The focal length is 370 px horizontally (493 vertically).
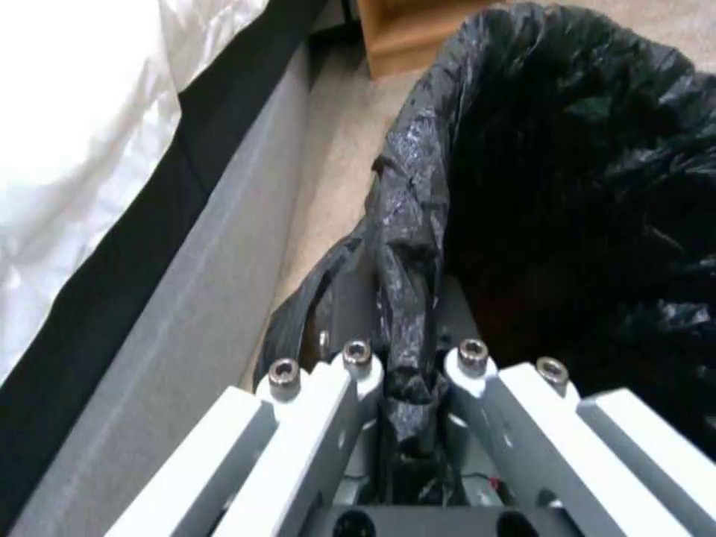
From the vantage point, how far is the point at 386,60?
107.4cm

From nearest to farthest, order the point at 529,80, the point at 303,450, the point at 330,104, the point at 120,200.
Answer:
1. the point at 303,450
2. the point at 529,80
3. the point at 120,200
4. the point at 330,104

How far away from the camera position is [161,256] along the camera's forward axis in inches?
18.30

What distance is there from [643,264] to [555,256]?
4.2cm

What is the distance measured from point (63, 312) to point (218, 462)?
0.37 m

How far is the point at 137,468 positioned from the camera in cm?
39.8

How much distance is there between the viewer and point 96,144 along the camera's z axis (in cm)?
32.6

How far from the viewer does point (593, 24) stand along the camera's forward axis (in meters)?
0.15

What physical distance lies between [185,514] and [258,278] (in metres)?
0.57

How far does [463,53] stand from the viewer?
13.5 cm

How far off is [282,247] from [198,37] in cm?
31.7

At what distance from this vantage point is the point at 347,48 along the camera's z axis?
1.29 m

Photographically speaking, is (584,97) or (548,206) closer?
(584,97)

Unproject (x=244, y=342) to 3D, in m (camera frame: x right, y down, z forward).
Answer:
(-0.176, 0.088, 0.575)

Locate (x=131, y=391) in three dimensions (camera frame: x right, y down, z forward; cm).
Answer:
(-23.9, 9.8, 38.7)

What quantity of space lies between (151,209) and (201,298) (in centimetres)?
10.3

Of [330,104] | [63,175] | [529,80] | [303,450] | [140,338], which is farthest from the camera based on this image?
[330,104]

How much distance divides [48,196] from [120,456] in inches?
8.15

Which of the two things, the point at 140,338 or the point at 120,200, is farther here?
the point at 140,338

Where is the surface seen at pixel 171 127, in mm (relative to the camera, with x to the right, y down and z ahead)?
(-211, -120, 414)

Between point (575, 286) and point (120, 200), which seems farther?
point (120, 200)

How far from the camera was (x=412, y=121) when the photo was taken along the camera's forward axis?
12.2 centimetres

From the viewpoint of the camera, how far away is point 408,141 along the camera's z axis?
0.12 metres
